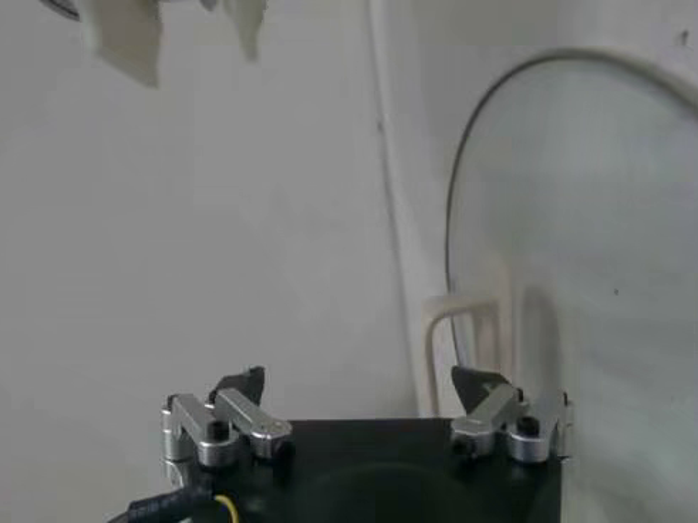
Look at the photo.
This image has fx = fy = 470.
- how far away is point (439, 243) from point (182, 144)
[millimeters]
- Approx. 311 mm.
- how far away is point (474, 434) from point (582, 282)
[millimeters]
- Approx. 91 mm.
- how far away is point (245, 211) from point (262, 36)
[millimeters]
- Approx. 193 mm.
